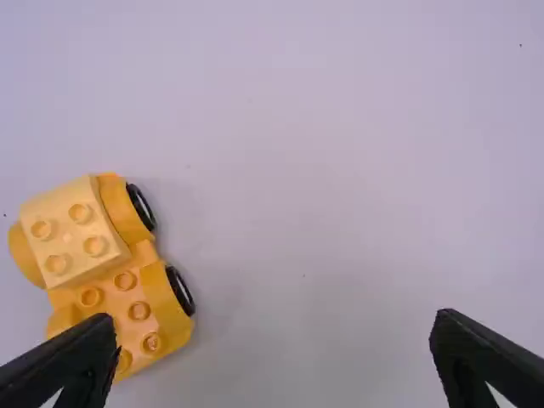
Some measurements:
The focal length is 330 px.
Input: which direction should the robot hand go, and how much, to face the cab near (70, 232) straight on
1. right by 8.9 cm / up by 0.0 cm 2. left by 8.9 cm / up by 0.0 cm
Output: 2. left by 8.9 cm / up by 0.0 cm
Input: Along the direction of approach, how far does the cab near (70, 232) lie ahead of the tips?
1. 3.3 cm 2. 2.0 cm 3. 5.4 cm
Output: 3. 5.4 cm
